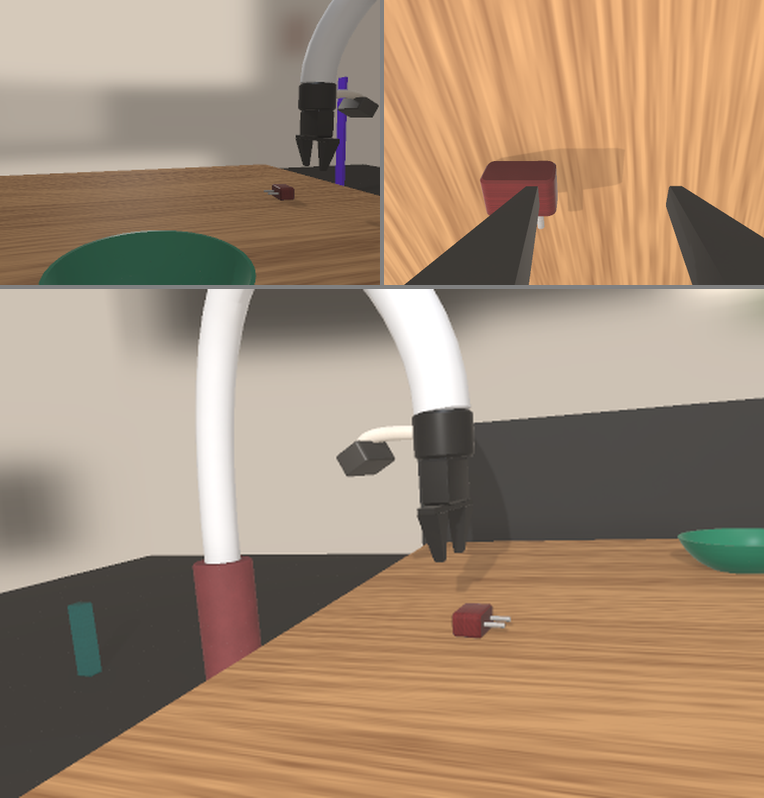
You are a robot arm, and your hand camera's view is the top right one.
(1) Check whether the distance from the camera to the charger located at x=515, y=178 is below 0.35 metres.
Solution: yes
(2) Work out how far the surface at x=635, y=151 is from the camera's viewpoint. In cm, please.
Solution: 17.1
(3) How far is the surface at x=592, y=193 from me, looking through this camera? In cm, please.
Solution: 18.7
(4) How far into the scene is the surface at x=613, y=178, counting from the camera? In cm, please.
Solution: 18.1
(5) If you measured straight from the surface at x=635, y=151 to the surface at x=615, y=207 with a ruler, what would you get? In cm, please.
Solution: 4.4
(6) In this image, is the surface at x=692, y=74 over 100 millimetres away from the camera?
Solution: yes
